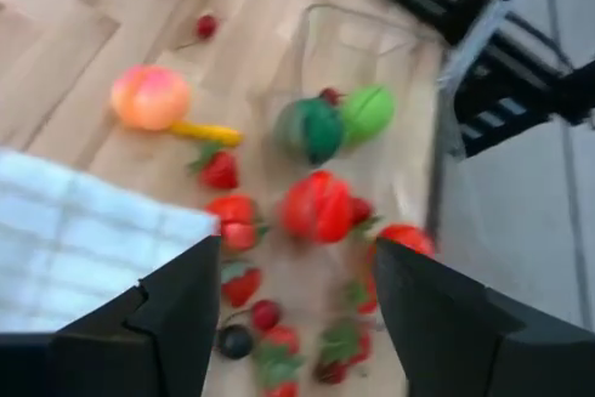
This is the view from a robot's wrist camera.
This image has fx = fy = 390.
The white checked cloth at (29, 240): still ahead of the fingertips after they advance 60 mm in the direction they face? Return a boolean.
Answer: true
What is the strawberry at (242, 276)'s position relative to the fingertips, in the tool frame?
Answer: left 26 mm, then down 105 mm, then forward 151 mm
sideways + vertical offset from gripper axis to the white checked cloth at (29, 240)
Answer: left 154 mm, then down 59 mm
